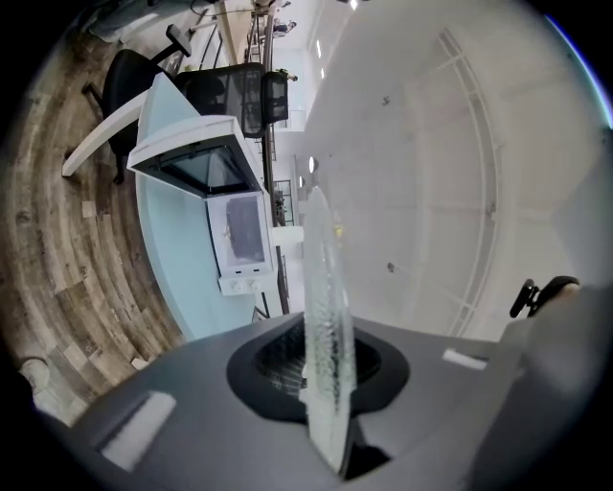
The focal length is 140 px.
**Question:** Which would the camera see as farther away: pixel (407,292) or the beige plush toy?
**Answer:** beige plush toy not visible

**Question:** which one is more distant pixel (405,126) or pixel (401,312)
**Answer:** pixel (401,312)

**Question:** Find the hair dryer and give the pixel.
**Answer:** not in this picture

